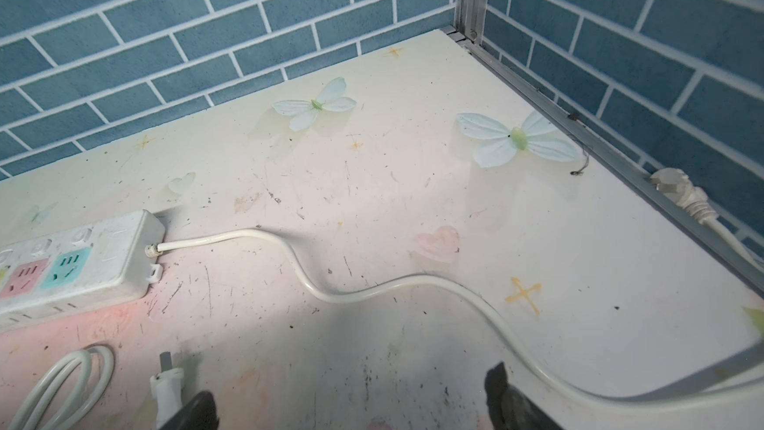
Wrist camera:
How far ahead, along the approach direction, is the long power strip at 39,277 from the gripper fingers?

around 0.15 m

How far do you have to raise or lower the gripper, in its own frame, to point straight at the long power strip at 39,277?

down by 0.06 m

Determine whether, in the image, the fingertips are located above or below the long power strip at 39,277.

below

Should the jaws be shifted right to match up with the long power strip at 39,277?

no

